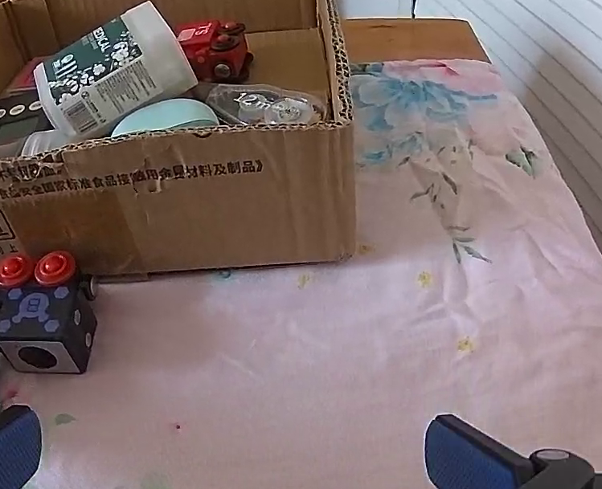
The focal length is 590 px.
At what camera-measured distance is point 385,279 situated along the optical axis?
0.878 feet

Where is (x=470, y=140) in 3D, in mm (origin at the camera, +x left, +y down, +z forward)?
(-100, -61, 339)

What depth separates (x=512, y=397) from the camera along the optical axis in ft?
0.715

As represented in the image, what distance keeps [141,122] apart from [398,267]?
15.4cm

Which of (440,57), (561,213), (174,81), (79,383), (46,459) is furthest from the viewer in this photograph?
(440,57)

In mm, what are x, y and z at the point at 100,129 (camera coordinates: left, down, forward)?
(111, -65, 318)

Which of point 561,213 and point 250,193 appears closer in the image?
point 250,193

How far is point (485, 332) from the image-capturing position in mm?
241

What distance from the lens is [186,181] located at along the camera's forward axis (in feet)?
0.775

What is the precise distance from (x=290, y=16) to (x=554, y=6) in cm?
23.8

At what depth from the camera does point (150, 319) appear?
260 millimetres

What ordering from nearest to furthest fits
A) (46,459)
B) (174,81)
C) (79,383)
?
(46,459) < (79,383) < (174,81)

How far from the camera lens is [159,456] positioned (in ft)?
0.698

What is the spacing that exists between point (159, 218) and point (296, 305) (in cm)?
7.0

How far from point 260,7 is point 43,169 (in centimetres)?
26.1

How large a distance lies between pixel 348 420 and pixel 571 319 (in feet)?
0.353

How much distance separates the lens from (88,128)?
313 millimetres

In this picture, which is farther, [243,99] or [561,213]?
[243,99]

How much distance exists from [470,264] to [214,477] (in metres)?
0.147

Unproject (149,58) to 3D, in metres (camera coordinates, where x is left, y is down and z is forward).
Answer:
(0.080, -0.101, 0.304)

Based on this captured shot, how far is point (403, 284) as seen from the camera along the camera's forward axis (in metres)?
0.265

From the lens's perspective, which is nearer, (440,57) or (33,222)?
(33,222)

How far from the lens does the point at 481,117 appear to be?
0.353 metres
